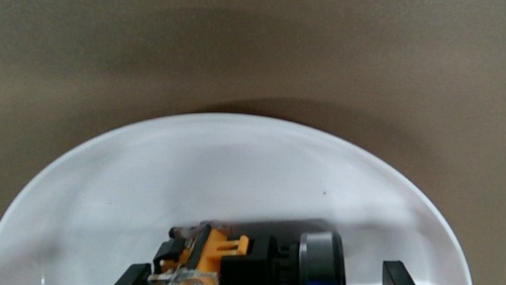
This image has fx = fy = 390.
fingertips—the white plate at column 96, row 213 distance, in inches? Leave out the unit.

2.8

